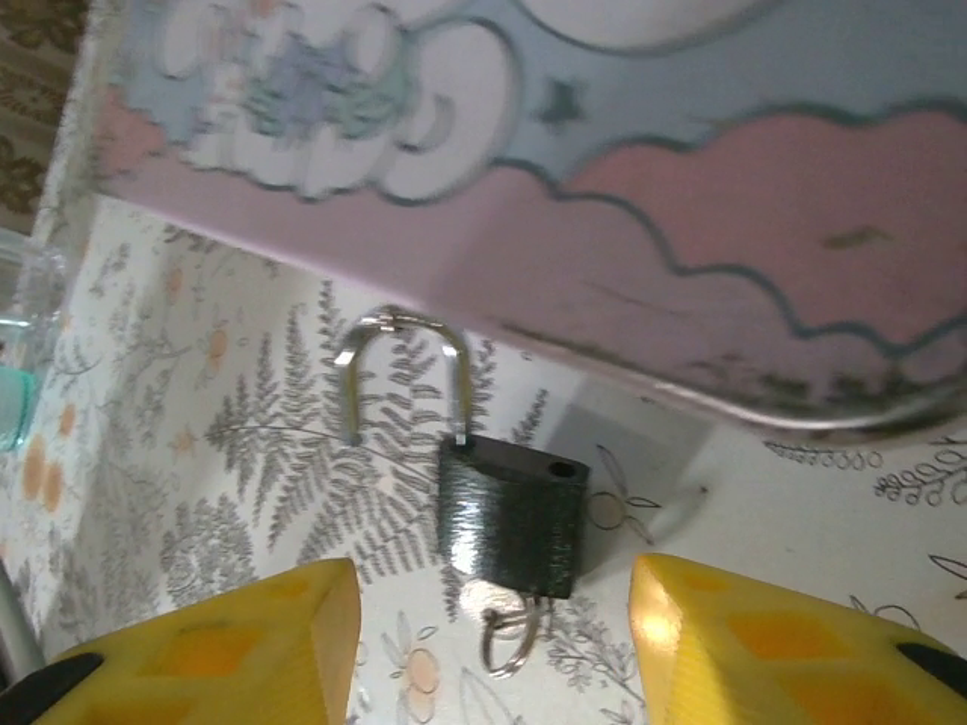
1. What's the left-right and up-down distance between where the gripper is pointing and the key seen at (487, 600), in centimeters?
left 0.1 cm and down 3.9 cm
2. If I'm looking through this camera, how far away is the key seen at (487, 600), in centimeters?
approx. 14.0 cm
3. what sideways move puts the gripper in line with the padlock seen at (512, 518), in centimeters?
right 0.4 cm
